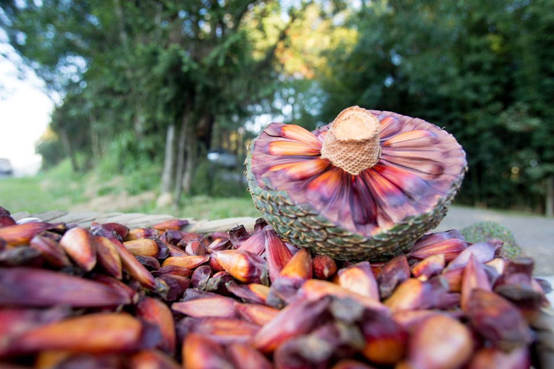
Prompt: With the gripper opened to 14 inches, will the halved pine cone fit between the fingers? Return a boolean.
Response: true

Prompt: What distance separates the halved pine cone from the camera? [inches] Round it. Leave out the unit.
Response: 12

Prompt: Would the pine cone core make it through a 0.7 inches-wide passage? Return a boolean.
Response: false

